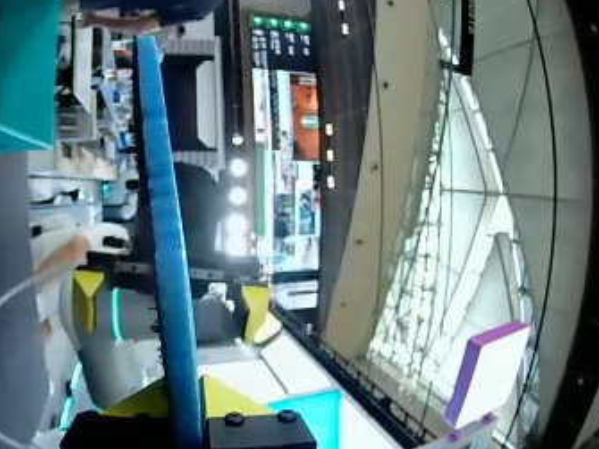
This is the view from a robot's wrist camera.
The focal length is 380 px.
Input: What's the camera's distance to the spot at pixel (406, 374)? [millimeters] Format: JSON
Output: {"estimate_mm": 5866}
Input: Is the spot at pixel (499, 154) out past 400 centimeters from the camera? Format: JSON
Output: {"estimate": true}
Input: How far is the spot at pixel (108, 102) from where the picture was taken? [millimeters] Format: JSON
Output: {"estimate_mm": 3214}
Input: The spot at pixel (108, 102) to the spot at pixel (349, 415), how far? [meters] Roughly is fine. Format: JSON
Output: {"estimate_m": 4.20}
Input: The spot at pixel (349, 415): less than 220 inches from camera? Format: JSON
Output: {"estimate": true}
